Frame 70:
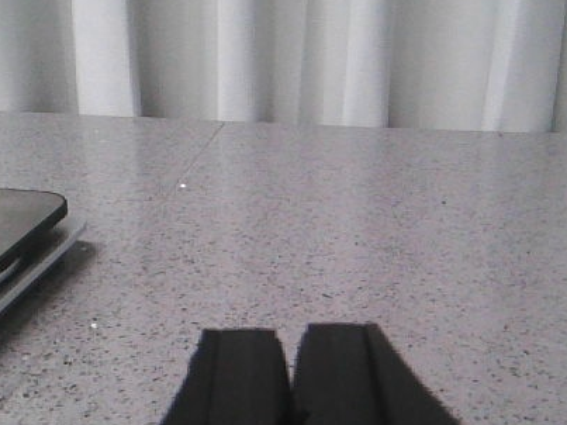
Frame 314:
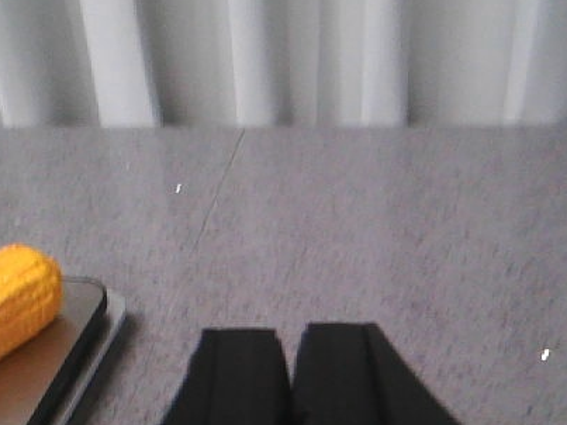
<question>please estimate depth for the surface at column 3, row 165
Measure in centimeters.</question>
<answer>Looks like 66.2 centimeters.</answer>
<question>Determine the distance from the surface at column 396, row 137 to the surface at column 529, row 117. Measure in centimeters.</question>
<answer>They're about 13.5 centimeters apart.</answer>
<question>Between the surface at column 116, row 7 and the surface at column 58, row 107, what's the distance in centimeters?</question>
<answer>I'd say 14.7 centimeters.</answer>
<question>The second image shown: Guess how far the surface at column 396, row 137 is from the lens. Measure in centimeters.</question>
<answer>67.7 centimeters.</answer>
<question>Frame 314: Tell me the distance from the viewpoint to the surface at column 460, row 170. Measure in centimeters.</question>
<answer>Somewhere near 60.6 centimeters.</answer>
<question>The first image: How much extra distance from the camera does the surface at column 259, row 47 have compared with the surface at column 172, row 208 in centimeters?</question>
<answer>That's about 21.6 centimeters.</answer>
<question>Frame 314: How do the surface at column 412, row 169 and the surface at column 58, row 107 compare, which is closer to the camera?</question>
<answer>That would be the surface at column 412, row 169.</answer>
